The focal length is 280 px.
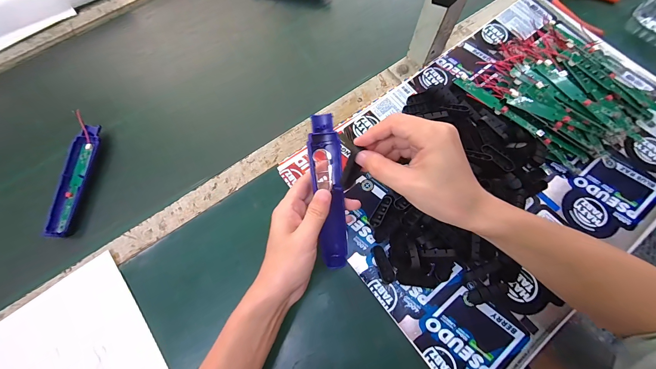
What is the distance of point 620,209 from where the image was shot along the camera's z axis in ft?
1.247

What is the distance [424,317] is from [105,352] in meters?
0.393

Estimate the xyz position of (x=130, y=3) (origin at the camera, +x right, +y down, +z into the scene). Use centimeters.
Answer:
(-38.0, -34.9, 54.3)

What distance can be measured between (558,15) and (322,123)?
1.648ft

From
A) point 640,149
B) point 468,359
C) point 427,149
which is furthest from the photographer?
point 640,149

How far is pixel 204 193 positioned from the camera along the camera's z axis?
1.358ft

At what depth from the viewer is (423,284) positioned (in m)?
0.352

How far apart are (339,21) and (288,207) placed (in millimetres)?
425

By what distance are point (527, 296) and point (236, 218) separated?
0.391 m

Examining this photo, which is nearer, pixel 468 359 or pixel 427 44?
pixel 468 359

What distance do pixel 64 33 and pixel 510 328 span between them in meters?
0.860

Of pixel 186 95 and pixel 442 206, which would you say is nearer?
pixel 442 206

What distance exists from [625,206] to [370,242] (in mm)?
346

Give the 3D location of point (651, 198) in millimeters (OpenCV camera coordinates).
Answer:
(438, 19, 382)

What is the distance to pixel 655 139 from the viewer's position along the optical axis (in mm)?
410

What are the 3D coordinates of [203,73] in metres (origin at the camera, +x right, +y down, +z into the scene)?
(-0.212, -0.190, 0.482)

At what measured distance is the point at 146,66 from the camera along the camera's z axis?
1.600 ft

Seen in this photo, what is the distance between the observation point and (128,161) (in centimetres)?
44.3

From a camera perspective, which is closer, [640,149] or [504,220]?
[504,220]

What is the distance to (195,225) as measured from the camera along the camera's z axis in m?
0.394

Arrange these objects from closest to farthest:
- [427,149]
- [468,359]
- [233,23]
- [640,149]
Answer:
[427,149], [468,359], [640,149], [233,23]

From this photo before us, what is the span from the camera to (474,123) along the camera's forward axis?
41.3 cm

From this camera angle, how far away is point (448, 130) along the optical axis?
0.241 meters
